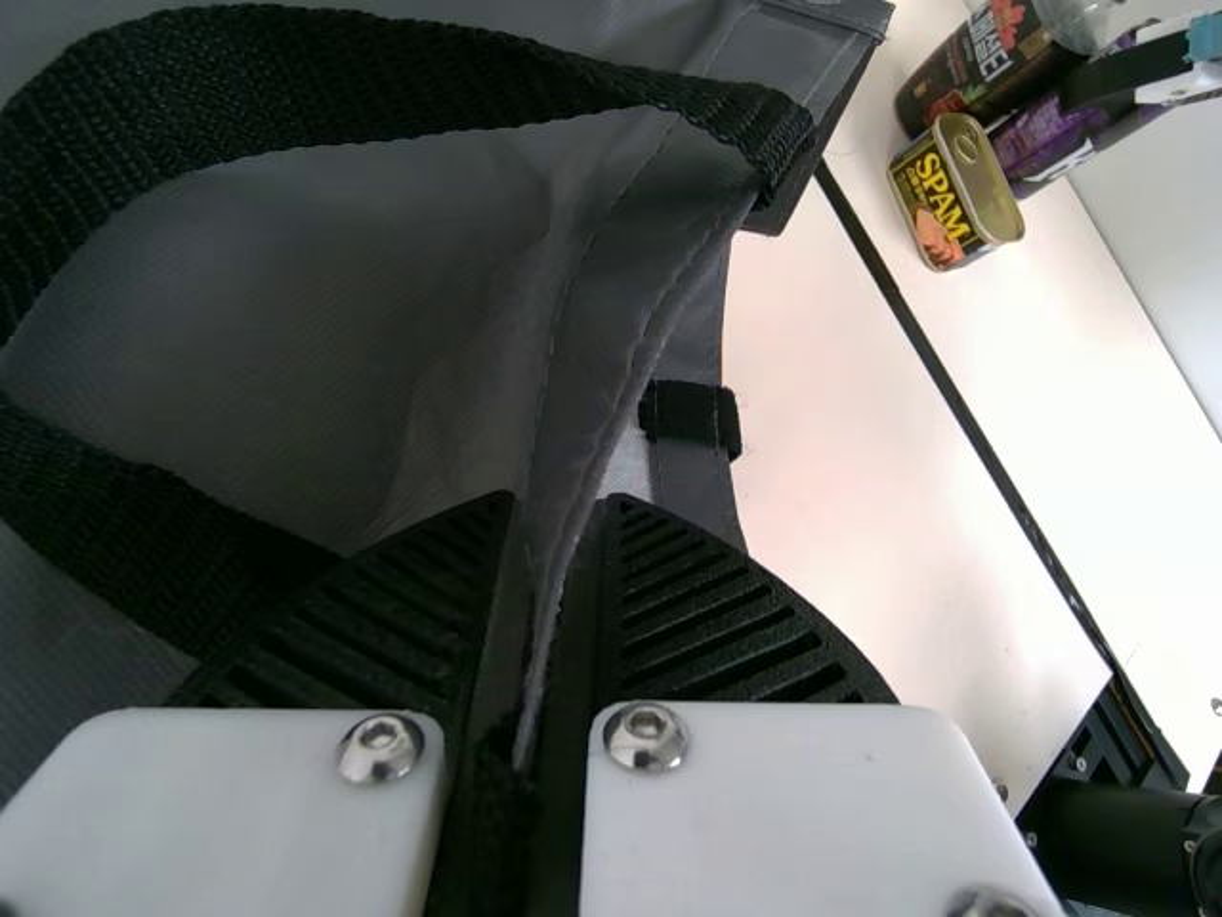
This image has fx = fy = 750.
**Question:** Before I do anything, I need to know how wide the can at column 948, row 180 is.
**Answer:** 2.5 inches.

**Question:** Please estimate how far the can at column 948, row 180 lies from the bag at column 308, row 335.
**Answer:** 16.3 inches.

